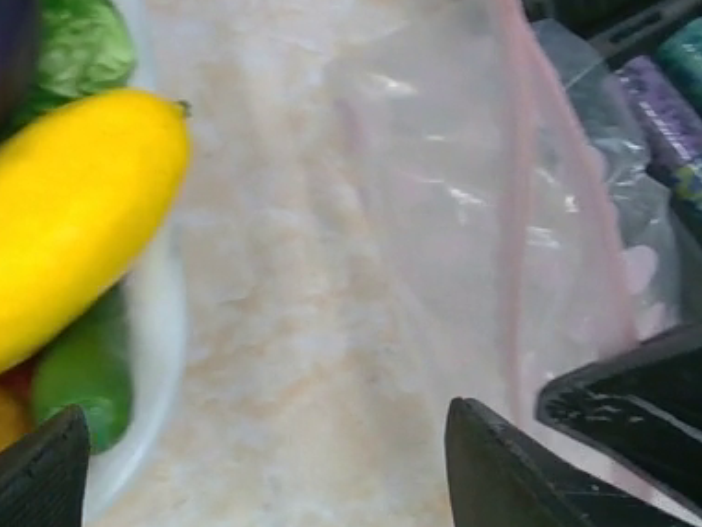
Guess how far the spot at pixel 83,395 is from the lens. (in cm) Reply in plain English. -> The camera is 22.0 centimetres from the spot at pixel 83,395.
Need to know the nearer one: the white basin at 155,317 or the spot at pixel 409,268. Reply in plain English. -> It's the white basin at 155,317.
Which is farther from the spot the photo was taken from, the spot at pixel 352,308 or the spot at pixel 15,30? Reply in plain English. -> That's the spot at pixel 352,308.
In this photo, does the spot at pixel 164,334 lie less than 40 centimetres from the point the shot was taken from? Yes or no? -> Yes.
